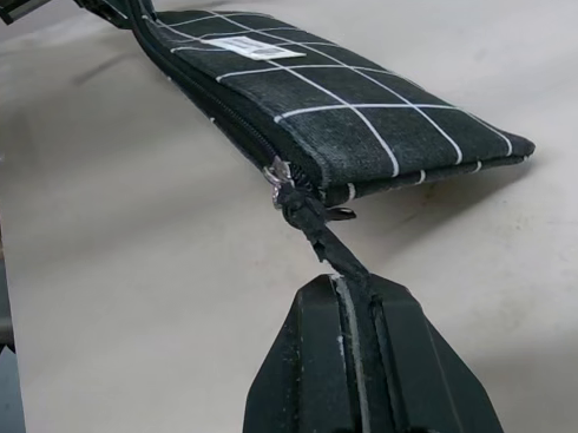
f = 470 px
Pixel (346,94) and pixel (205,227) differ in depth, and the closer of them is pixel (346,94).
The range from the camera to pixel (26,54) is 38cm.
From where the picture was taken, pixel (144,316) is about 21cm away.
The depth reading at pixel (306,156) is 14cm.
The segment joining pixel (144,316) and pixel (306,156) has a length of 12cm.
